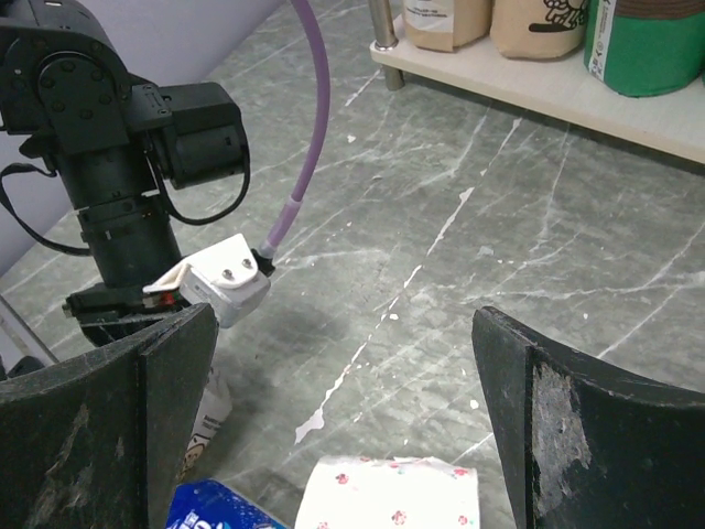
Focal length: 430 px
First claim: the white roll near 354,493 is not nearer the camera than the tan roll near 530,28. Second claim: the tan roll near 530,28 is not nearer the camera than the white roll near 354,493. Which is mistaken, the second claim or the first claim? Format: JSON
=> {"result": "the first claim"}
If some code reports x(the tan roll near 530,28) > x(the white roll near 354,493) for this photo, which way across the image, right or left, does its x-axis run? Format: JSON
=> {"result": "right"}
Viewing this photo upside down, on which side of the white roll near 354,493 does the tan roll near 530,28 appear: left or right? Format: JSON
=> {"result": "left"}
